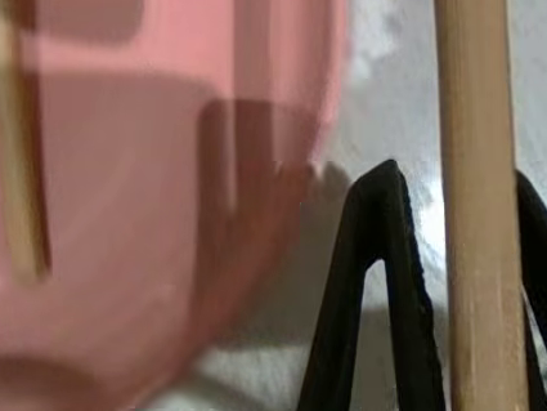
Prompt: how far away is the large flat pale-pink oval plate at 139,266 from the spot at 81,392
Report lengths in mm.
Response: 29 mm

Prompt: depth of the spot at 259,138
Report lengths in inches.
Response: 7.0 in

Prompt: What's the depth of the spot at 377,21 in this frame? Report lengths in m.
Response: 0.184 m

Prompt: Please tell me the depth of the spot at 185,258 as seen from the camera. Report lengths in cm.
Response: 18.4 cm

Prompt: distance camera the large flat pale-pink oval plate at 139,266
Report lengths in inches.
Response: 7.3 in

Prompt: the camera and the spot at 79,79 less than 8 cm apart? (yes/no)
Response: no

